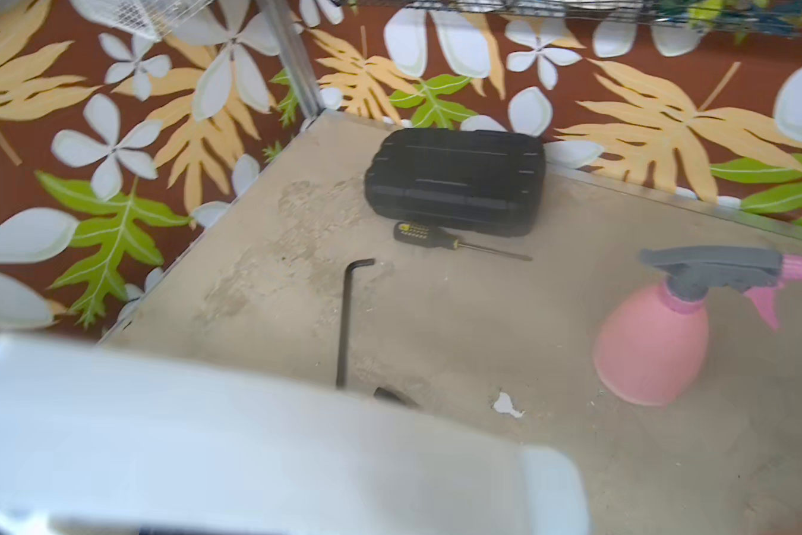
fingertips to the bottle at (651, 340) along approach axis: 204 millimeters
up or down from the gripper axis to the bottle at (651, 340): down
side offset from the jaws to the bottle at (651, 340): right by 231 millimeters
